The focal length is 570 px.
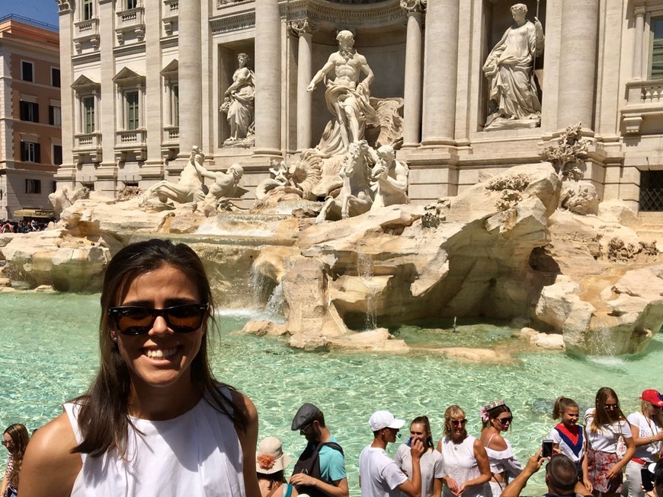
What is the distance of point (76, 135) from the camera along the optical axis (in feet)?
73.8

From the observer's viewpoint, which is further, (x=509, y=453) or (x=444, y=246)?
(x=444, y=246)

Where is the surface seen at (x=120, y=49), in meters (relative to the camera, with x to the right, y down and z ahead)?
(-7.79, -7.38, 20.95)

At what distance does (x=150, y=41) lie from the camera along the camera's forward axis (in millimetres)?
19734

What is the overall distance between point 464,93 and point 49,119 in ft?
85.1

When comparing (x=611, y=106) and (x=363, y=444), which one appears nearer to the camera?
(x=363, y=444)

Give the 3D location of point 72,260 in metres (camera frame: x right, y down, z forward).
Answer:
(-5.52, 0.26, 12.05)

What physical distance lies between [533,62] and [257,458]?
1265 centimetres

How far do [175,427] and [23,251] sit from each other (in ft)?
41.9

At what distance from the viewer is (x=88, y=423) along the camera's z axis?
1.24 m

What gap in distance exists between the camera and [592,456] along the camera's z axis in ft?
11.3

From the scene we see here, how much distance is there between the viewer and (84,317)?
9562mm

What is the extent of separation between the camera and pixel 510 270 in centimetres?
922

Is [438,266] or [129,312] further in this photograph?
[438,266]

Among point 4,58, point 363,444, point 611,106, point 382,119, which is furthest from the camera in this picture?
point 4,58

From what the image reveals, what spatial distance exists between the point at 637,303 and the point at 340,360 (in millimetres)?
3881

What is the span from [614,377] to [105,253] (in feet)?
33.5

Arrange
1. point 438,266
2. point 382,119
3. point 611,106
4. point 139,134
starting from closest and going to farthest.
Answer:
point 438,266
point 611,106
point 382,119
point 139,134

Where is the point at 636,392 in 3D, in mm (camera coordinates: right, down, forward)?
(3136, 1480, 5824)

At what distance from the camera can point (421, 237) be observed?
8.63 metres

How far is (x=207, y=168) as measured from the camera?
58.0 ft

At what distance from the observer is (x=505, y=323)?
9.17 meters

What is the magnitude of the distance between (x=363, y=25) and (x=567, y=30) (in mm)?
6298
